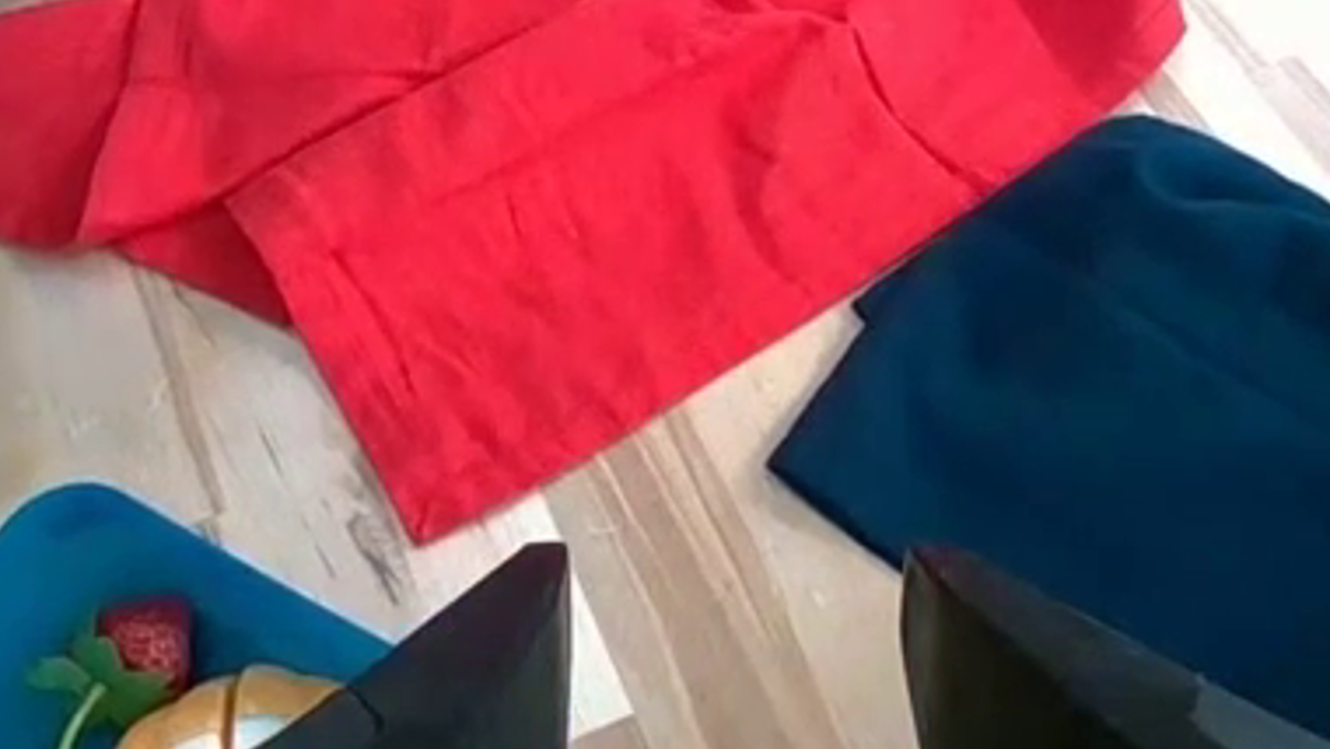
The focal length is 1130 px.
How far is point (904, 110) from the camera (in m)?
0.408
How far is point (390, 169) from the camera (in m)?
0.371
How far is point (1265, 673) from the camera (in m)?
0.333
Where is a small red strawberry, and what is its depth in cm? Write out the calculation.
Location: (127, 659)
Edges: (83, 632), (141, 716)
Size in pixels = sqrt((141 - 83)**2 + (716 - 632)**2) = 102 px
True size ~ 2.6 cm
Depth = focal length * true size / size in pixels = 1130 * 2.6 / 102 = 28.8 cm
